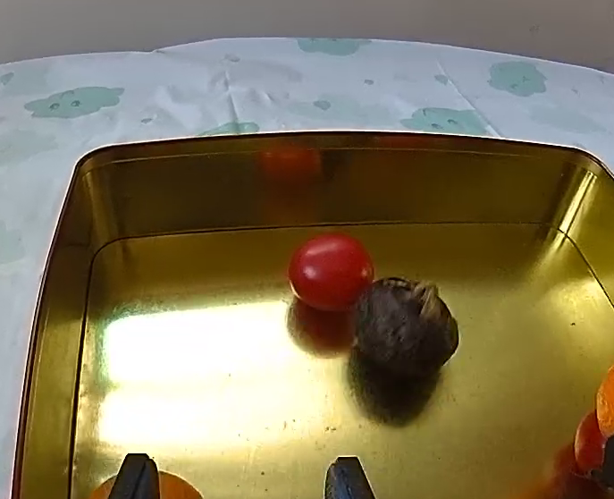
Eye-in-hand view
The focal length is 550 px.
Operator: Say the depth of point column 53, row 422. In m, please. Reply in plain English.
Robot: The camera is 0.138 m from point column 53, row 422.
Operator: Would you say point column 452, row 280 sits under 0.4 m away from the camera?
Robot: yes
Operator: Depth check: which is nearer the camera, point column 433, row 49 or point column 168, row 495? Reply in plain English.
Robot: Pretty sure it's point column 168, row 495.
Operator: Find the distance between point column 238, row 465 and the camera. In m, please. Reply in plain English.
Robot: 0.163 m or so.
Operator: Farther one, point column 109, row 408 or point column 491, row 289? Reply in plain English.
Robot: It would be point column 491, row 289.
